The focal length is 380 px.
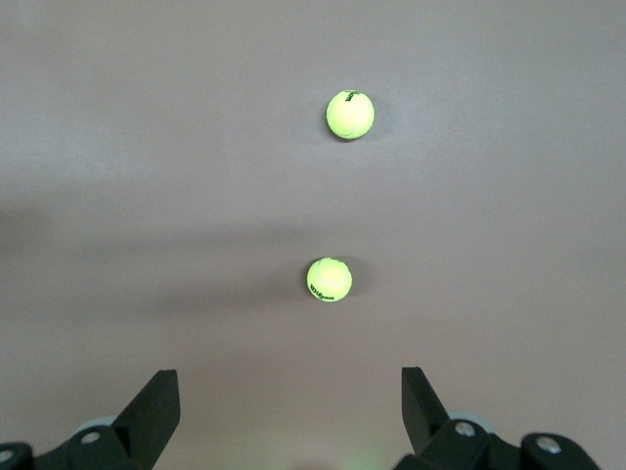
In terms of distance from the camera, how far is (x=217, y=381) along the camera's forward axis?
662mm

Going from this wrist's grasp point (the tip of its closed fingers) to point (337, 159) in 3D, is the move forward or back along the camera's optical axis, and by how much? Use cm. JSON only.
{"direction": "forward", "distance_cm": 42.5}

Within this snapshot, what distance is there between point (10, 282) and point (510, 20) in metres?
0.899

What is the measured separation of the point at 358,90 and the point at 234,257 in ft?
1.068

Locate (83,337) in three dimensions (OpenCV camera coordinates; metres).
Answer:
(-0.404, 0.176, 0.654)

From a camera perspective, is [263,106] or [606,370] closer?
[263,106]

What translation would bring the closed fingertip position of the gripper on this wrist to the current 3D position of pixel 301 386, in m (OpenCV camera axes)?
(-0.013, 0.202, 0.497)

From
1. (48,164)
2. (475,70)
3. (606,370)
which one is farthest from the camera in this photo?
(606,370)

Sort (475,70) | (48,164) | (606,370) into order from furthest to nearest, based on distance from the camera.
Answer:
(606,370) → (48,164) → (475,70)

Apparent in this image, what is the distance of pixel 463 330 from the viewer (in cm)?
63.4

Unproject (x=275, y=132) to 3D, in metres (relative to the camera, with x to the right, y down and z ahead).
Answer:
(-0.062, -0.160, 0.584)

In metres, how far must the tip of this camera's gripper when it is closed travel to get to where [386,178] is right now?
0.470

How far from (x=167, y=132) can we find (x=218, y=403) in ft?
1.545

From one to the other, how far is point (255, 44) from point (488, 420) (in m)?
0.735

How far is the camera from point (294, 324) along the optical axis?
64.0cm

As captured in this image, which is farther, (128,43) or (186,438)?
(186,438)

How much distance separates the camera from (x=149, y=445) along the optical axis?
12.4 centimetres

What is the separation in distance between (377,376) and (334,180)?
0.344m

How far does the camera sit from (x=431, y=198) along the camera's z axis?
1.955 feet

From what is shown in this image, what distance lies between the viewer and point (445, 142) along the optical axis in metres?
0.580

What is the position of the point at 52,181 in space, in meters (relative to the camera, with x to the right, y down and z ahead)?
(-0.424, -0.089, 0.605)

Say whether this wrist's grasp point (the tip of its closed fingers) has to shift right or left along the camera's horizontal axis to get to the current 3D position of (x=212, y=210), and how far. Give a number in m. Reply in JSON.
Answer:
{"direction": "left", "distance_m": 0.154}

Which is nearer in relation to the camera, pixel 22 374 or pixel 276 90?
pixel 276 90

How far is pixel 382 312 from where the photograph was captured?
632mm

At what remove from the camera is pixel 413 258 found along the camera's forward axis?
0.614 metres

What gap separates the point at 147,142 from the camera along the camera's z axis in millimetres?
591

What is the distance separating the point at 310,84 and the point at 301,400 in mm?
528
